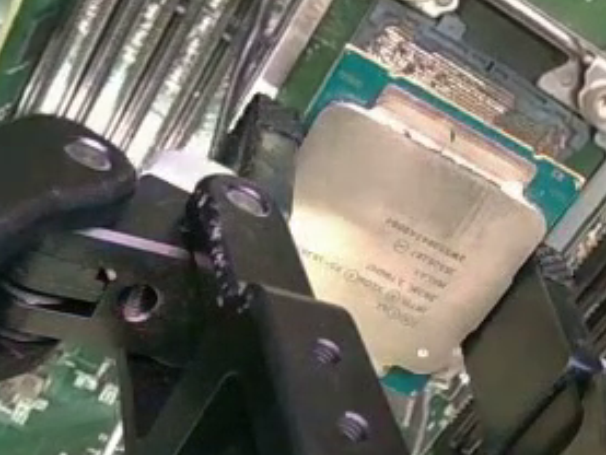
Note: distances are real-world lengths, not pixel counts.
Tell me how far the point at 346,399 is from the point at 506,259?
0.232 ft

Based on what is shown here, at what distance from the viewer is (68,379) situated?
212mm

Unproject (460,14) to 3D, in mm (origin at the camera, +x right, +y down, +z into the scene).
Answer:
(31, -42, 170)

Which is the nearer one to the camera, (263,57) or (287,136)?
(287,136)

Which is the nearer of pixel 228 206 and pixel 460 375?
pixel 228 206

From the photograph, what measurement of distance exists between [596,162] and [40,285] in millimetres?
124

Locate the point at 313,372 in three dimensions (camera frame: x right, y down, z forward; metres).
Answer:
(0.001, 0.014, 0.083)

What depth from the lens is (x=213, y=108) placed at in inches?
7.12

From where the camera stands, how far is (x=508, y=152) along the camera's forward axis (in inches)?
5.65

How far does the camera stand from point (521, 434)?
0.424 feet

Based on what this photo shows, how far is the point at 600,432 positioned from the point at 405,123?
57mm

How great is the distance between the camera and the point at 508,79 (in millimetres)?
174

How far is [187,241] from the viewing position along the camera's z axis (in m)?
0.110

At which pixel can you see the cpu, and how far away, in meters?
[414,230], 0.143 meters

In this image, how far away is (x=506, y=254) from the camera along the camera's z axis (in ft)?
0.476

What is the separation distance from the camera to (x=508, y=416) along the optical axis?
133 mm

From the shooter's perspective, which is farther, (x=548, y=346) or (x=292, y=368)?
(x=548, y=346)
